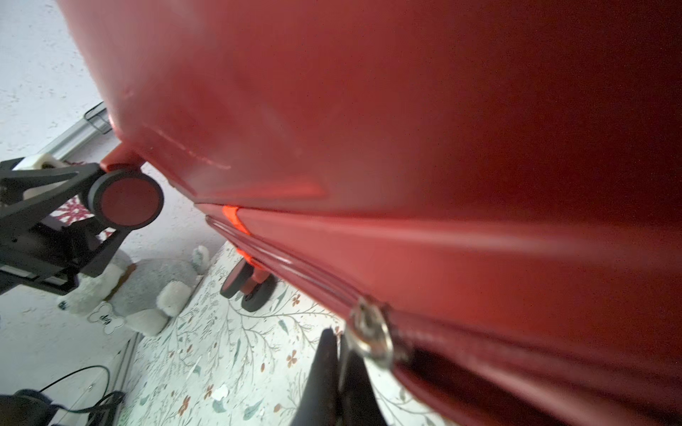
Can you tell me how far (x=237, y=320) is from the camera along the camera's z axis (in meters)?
0.345

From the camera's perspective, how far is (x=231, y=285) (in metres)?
0.331

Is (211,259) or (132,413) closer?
(132,413)

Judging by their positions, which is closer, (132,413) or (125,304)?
(132,413)

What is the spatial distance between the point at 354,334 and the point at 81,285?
22.72 inches

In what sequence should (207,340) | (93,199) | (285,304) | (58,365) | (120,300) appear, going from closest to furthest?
(93,199) → (285,304) → (207,340) → (120,300) → (58,365)

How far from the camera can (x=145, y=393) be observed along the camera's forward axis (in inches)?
14.86

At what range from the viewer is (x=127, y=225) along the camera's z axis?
0.800ft

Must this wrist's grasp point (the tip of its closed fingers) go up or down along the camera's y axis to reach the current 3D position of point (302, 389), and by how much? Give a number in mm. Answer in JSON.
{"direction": "down", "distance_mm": 93}

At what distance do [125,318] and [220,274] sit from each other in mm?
181

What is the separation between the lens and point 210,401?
26.9 cm

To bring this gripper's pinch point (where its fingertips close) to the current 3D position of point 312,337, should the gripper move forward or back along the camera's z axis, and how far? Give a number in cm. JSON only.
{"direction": "forward", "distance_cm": 13.8}

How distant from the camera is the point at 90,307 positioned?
1.410 feet

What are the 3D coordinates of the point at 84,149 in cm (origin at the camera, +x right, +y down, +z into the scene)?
(-56.8, -12.5, 53.2)

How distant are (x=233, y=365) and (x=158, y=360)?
0.258m

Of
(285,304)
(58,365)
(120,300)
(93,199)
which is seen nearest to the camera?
(93,199)

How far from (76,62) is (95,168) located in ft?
1.660

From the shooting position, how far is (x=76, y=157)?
20.85 inches

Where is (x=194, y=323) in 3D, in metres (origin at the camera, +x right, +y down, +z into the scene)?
(-0.261, 0.193, 0.432)

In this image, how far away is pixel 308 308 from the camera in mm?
263

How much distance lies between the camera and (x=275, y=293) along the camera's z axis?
32.6 cm

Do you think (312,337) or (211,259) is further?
(211,259)

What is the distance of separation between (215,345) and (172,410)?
0.077m

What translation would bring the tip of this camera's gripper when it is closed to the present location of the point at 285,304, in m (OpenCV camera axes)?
(-0.066, 0.059, 0.199)

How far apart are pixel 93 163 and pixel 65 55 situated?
50.3cm

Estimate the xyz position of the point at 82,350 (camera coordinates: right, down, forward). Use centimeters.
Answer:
(-61.3, 31.6, 57.0)

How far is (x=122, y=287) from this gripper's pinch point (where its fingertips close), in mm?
558
